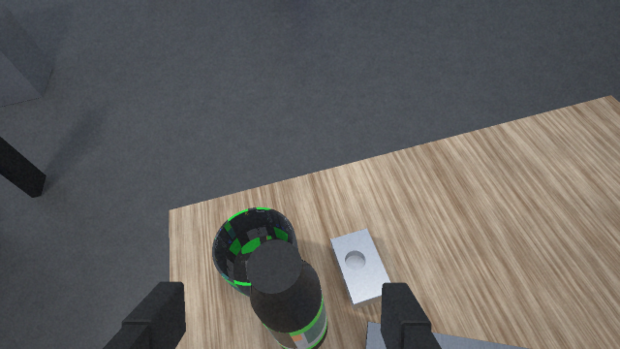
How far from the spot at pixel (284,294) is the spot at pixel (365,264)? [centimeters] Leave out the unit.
13.4

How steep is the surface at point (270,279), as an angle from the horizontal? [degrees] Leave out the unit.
0

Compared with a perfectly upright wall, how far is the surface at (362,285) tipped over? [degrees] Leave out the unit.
90

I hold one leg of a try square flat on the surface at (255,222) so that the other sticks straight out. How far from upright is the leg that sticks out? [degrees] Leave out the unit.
87

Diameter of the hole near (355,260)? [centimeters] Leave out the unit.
1.8

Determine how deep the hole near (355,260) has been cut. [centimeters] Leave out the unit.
1.0

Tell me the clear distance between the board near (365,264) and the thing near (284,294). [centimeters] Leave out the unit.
2.3

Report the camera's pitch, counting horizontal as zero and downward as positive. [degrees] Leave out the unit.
53

